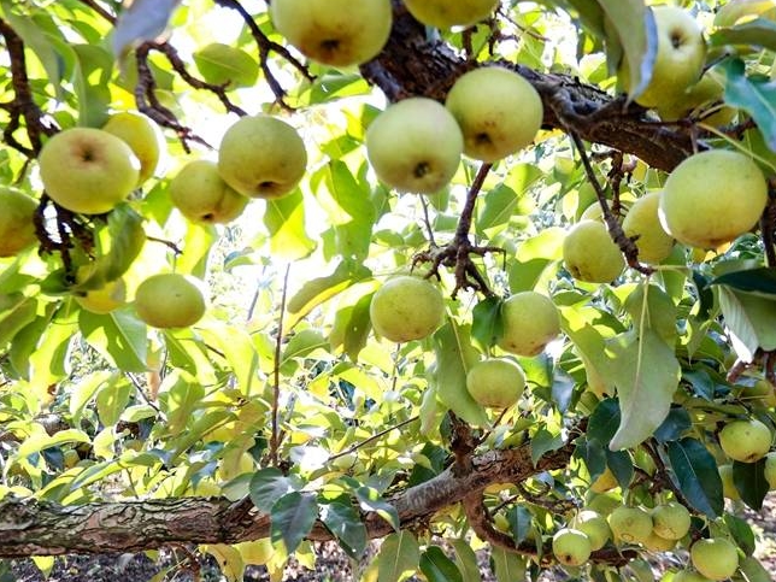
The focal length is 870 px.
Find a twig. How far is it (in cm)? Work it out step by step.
Position in the image: (276, 366)
Edge pixels: (272, 459), (291, 263)
Span in pixels = sqrt((291 - 272)^2 + (459 - 263)^2) = 197 px
Physical span ≈ 23.6 cm
Distance = focal length * physical span / span in pixels = 870 * 23.6 / 197 = 104.2 cm
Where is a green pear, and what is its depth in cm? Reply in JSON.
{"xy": [331, 5], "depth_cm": 47.5}
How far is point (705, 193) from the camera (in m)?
0.522
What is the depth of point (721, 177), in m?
0.522
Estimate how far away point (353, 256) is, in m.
0.783
